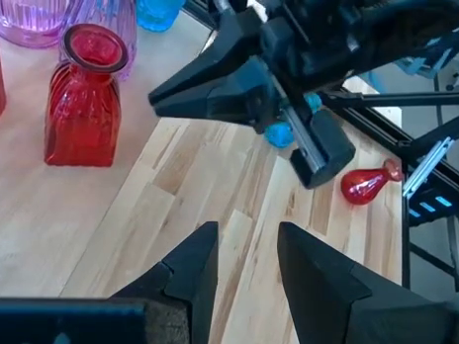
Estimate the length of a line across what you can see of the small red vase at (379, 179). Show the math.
Physical size ≈ 10.6 cm
Edge pixels: (342, 192), (401, 173)
Size in pixels = √((401 - 342)² + (192 - 173)²) = 62 px
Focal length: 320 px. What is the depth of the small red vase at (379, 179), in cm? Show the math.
Distance = focal length × physical size / size in pixels = 320 × 10.6 / 62 = 54.7 cm
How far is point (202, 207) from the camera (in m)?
0.471
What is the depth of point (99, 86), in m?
0.202
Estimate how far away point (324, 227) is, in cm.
56.3
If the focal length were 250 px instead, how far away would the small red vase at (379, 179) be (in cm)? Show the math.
Distance = focal length × physical size / size in pixels = 250 × 10.6 / 62 = 42.7 cm
